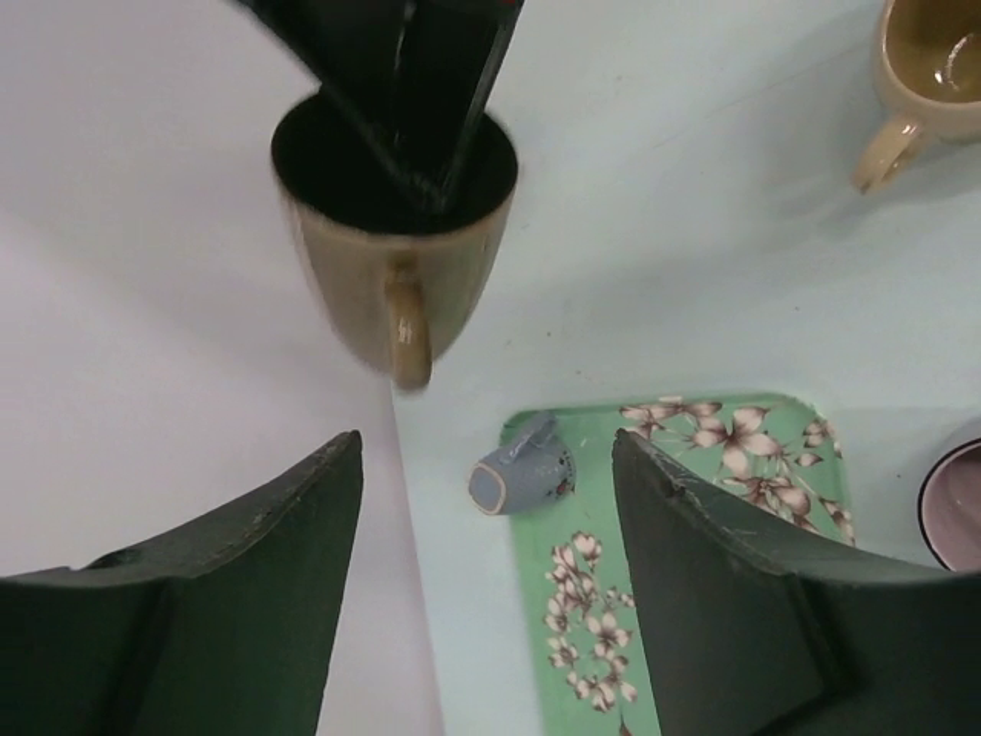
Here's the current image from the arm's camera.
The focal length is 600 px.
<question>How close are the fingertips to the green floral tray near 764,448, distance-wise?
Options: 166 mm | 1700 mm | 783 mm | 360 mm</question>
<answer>360 mm</answer>
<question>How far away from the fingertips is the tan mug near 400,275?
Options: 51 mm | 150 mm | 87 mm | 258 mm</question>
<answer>51 mm</answer>
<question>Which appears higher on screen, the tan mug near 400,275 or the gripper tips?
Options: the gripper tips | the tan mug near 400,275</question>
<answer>the tan mug near 400,275</answer>
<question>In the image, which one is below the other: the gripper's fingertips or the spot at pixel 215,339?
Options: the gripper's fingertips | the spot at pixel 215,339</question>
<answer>the gripper's fingertips</answer>
